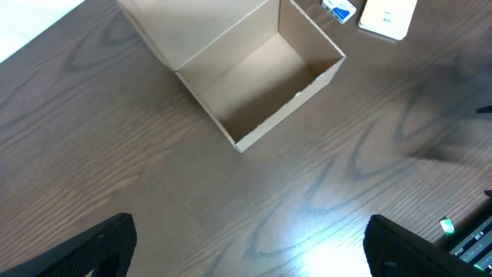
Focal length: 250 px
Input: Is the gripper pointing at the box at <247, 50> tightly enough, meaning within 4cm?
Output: yes
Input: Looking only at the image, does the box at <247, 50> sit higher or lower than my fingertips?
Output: higher
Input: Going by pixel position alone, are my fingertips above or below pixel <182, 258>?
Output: above
